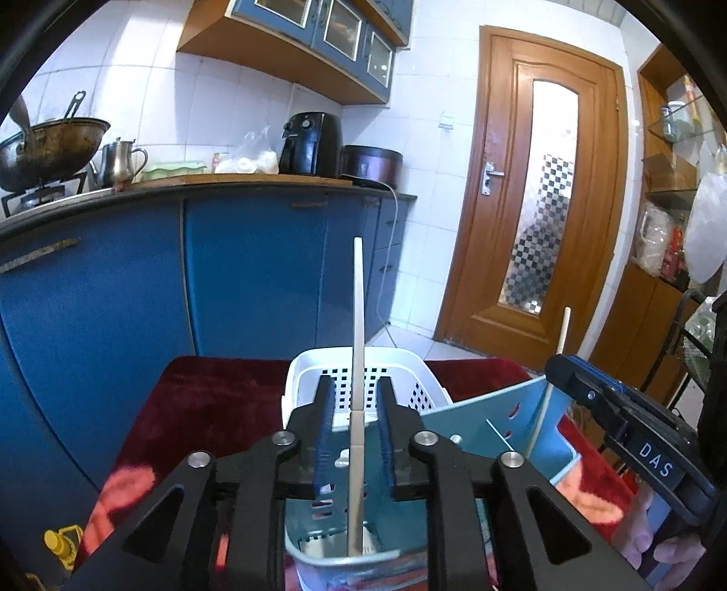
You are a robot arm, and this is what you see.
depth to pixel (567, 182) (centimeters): 99
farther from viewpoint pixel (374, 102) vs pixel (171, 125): pixel (374, 102)
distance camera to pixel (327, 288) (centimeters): 95
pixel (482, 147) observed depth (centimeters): 113
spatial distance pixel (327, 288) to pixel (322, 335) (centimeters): 18
